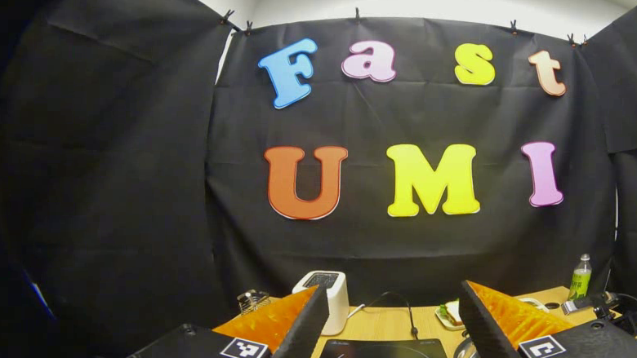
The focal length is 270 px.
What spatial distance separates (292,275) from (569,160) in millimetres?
1245

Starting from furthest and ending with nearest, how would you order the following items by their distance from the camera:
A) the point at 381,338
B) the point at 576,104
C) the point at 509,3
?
the point at 509,3, the point at 576,104, the point at 381,338

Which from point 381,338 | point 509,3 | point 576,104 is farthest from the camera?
point 509,3

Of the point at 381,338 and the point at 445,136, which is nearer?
the point at 381,338

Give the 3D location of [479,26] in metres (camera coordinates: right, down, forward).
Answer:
(0.745, -0.904, 0.922)

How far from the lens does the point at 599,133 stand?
0.64m

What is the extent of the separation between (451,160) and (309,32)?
961 mm

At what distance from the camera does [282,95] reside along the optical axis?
1.03 meters

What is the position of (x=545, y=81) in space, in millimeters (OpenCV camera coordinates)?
(1000, -527, 775)

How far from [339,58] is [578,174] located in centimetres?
119.8

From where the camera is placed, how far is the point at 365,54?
3.314ft

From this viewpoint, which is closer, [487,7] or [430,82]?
[430,82]

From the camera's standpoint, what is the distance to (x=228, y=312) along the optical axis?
899 millimetres

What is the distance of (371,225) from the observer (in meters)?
0.89

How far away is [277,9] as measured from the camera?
176.2cm

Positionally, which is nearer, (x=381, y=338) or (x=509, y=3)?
(x=381, y=338)

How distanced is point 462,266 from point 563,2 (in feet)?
7.96

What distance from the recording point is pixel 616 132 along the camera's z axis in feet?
1.81

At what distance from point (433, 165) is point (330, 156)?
378mm

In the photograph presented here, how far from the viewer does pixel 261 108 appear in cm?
103.8

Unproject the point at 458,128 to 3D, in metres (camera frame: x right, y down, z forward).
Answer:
(0.522, -0.223, 0.868)

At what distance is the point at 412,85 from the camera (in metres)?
0.94

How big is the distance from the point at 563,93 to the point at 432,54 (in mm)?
682
